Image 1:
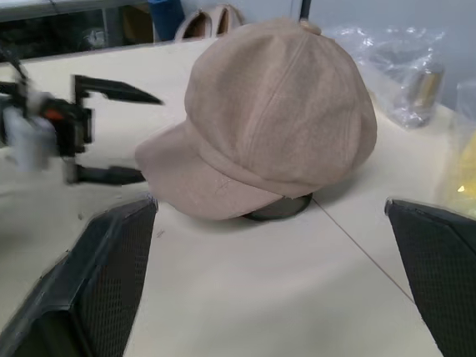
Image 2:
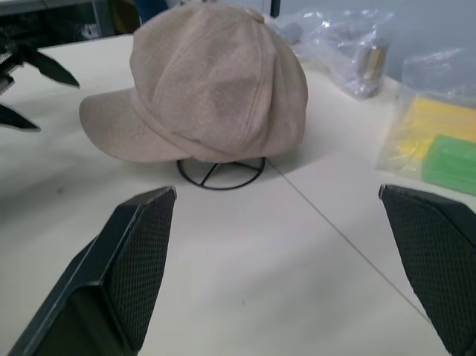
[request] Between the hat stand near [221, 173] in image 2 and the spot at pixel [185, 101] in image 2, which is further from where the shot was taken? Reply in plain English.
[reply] That would be the hat stand near [221, 173] in image 2.
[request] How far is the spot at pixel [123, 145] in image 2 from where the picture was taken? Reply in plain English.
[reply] The spot at pixel [123, 145] in image 2 sits about 31.0 cm away.
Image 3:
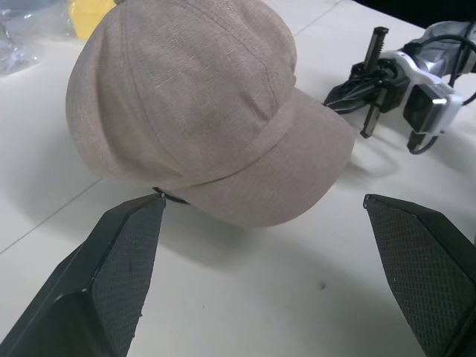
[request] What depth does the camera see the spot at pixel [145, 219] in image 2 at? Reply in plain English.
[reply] Around 7.3 cm.
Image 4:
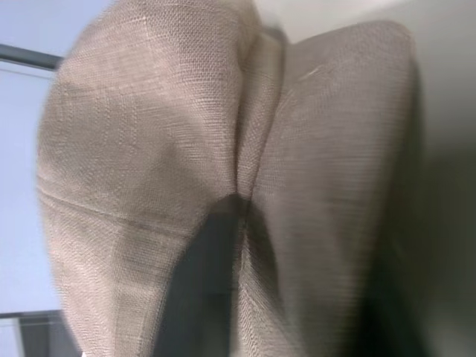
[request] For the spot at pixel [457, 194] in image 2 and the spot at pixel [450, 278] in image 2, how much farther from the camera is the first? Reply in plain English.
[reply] The gap is 32.2 cm.
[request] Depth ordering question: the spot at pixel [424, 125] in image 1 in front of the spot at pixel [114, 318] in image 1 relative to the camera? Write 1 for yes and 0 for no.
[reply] 0
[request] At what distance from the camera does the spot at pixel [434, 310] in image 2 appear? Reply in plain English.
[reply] The camera is 7.4 cm from the spot at pixel [434, 310] in image 2.
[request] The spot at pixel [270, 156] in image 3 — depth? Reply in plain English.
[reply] 19.9 cm from the camera.
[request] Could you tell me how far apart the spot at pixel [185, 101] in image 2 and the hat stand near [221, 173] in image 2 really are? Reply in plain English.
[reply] My estimate is 13.7 cm.
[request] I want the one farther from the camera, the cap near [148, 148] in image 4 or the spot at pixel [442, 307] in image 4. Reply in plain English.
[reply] The farther one is the cap near [148, 148] in image 4.
